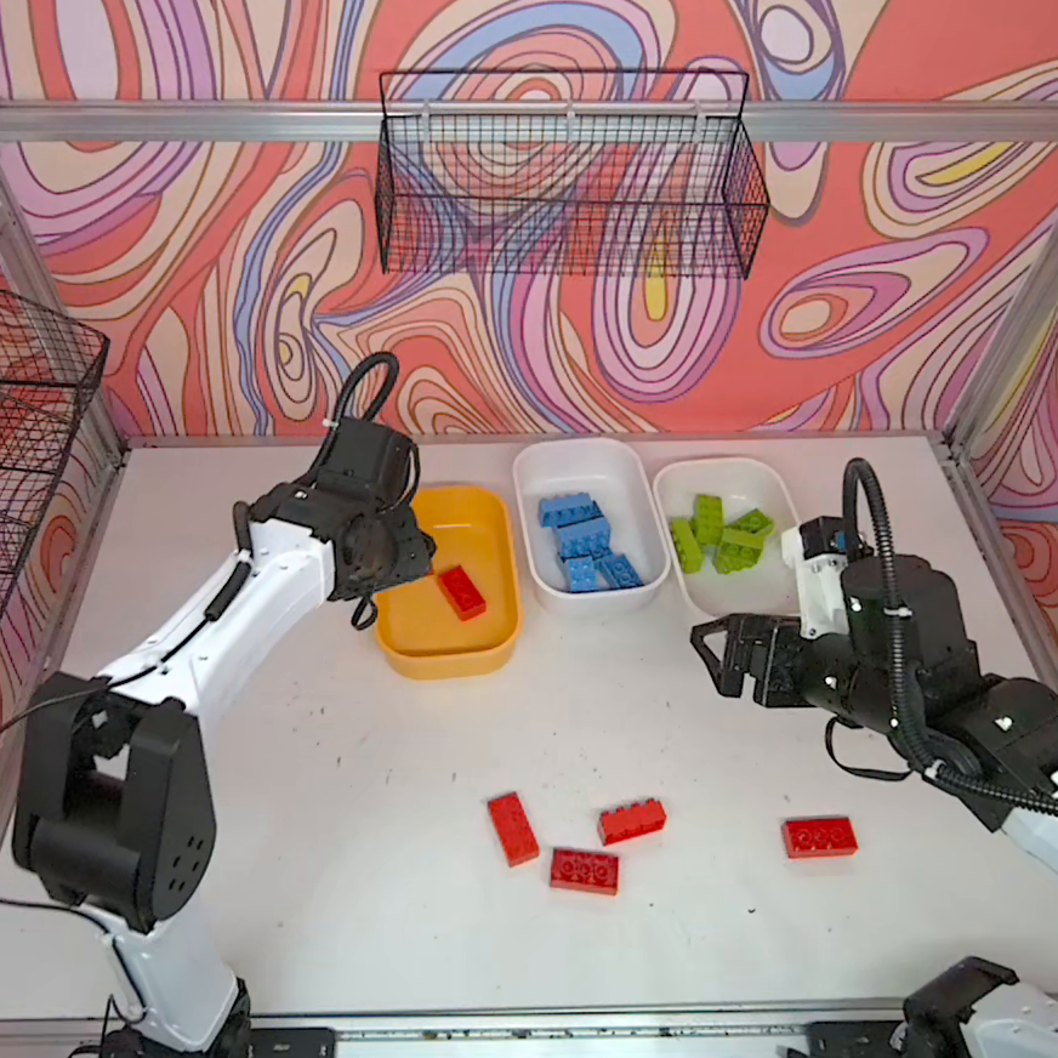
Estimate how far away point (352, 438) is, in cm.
71.9
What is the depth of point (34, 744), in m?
0.48
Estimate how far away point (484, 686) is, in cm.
98.5
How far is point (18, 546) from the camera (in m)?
0.73
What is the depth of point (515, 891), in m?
0.85
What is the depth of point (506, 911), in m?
0.84
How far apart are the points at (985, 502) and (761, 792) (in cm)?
61.0
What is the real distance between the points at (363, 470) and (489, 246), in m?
0.48
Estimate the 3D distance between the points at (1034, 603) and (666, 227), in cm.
66.5
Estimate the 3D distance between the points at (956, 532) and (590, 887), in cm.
69.0
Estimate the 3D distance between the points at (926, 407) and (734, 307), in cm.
35.2
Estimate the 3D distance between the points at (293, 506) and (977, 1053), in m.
0.62
